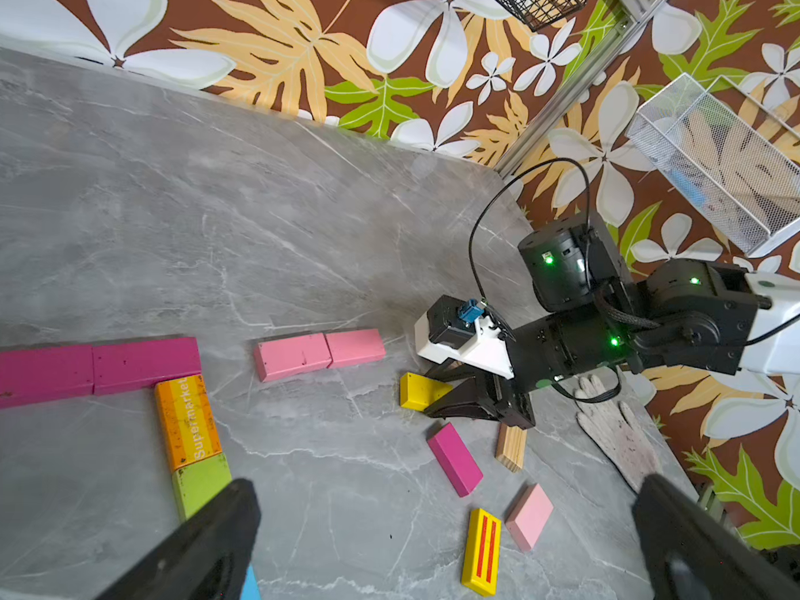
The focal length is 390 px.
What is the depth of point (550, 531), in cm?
42.7
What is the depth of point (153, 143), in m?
0.39
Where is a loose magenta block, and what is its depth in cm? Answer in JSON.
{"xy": [454, 457], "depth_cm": 38.3}
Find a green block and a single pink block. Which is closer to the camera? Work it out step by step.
Green block: pixel (200, 485), depth: about 25.1 cm
Single pink block: pixel (529, 516), depth: about 40.2 cm
Depths: 25.1 < 40.2
Closer to the camera: green block
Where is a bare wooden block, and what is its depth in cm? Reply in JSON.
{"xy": [511, 447], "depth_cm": 43.9}
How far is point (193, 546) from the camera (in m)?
0.07
